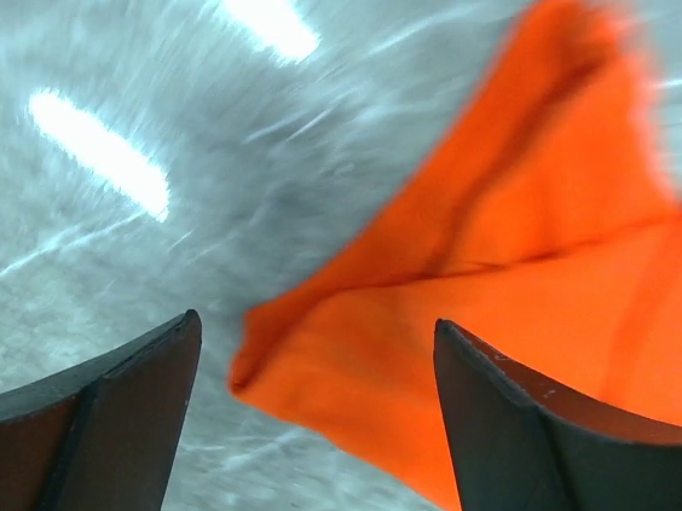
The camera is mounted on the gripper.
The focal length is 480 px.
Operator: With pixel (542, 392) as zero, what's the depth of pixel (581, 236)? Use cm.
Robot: It's 11.7 cm farther away.
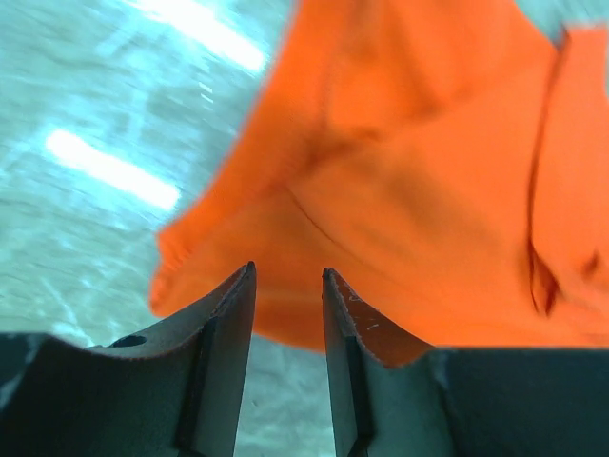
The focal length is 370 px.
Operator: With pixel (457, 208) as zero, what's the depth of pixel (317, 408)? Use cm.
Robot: It's 4.4 cm farther away.
